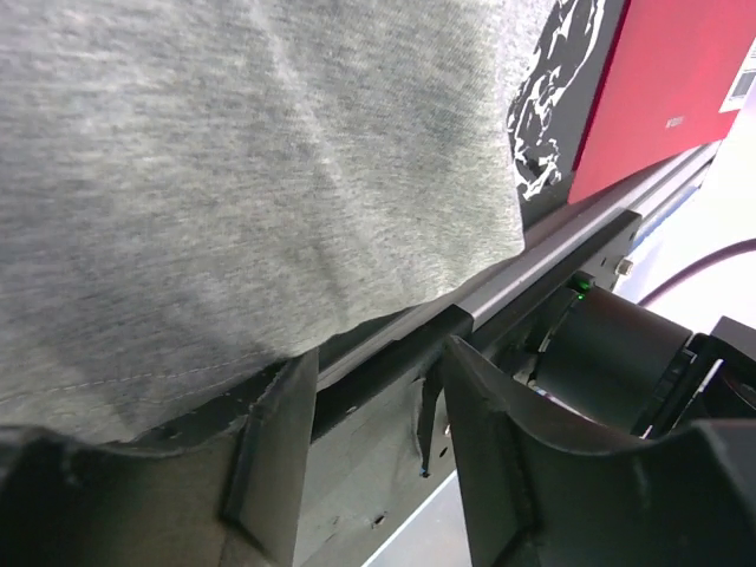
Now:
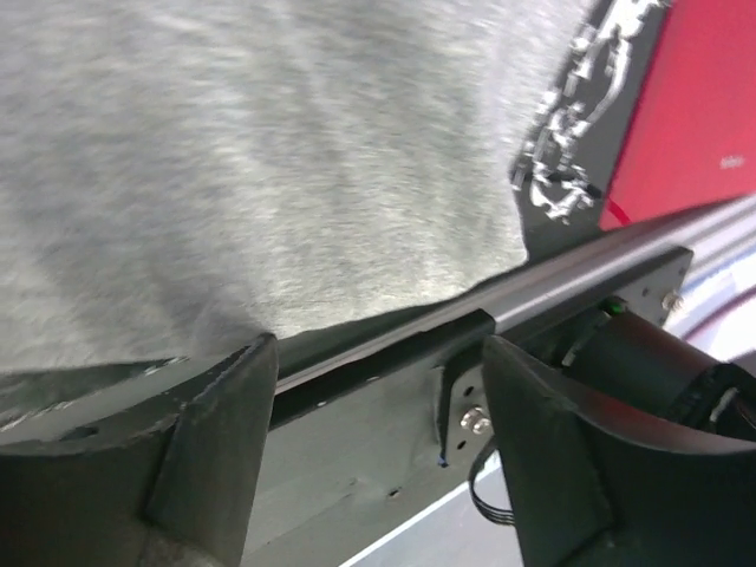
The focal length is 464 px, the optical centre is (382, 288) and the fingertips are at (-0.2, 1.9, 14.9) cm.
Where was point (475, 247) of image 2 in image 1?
[471, 244]
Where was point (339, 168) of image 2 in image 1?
[315, 166]
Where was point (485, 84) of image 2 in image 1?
[499, 46]
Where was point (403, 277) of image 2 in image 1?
[395, 290]
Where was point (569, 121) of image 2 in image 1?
[549, 88]
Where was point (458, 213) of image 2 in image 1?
[455, 207]
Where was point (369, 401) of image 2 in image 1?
[348, 433]
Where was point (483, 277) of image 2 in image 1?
[475, 273]
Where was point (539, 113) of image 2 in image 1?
[522, 81]
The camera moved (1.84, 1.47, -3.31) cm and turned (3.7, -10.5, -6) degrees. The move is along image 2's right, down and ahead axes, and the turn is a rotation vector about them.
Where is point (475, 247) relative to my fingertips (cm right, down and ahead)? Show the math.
In image 1: (471, 244)
Lens distortion: small
Corrected for the turn = (471, 244) rotated by (-3.7, 10.5, 6) degrees = (566, 287)
Parallax in x = 566 - 475 = 91 px
Pixels from centre = 566 - 382 = 184 px
Depth = (focal length * move right - pixels from centre * move ahead) / parallax = (464 * 1.84 - 184 * (-3.31)) / 91 = (853.76 - (-609.04)) / 91 = 1462.8 / 91 = 16.1 cm
Right of the camera = (x - centre x) * depth / focal length = (475 - 382) * 16.1 / 464 = 3.2 cm
Down from the camera = (y - centre y) * depth / focal length = (247 - 288) * 16.1 / 464 = -1.4 cm
Offset = (right, down, depth) - fingertips = (3.2, -1.4, 16.1) - (-0.2, 1.9, 14.9) = (3.4, -3.3, 1.2) cm
Between the fingers? no
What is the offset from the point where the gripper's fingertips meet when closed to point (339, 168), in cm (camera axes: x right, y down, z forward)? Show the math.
In image 1: (315, 166)
Lens distortion: small
Corrected for the turn = (315, 166) rotated by (-3.7, 10.5, 6) degrees = (412, 197)
Parallax in x = 412 - 339 = 73 px
Pixels from centre = 412 - 382 = 30 px
Depth = (focal length * move right - pixels from centre * move ahead) / parallax = (464 * 1.84 - 30 * (-3.31)) / 73 = (853.76 - (-99.3)) / 73 = 953.06 / 73 = 13.1 cm
Right of the camera = (x - centre x) * depth / focal length = (339 - 382) * 13.1 / 464 = -1.2 cm
Down from the camera = (y - centre y) * depth / focal length = (168 - 288) * 13.1 / 464 = -3.4 cm
Offset = (right, down, depth) - fingertips = (-1.2, -3.4, 13.1) - (-0.2, 1.9, 14.9) = (-1.0, -5.3, -1.8) cm
Between the fingers? no
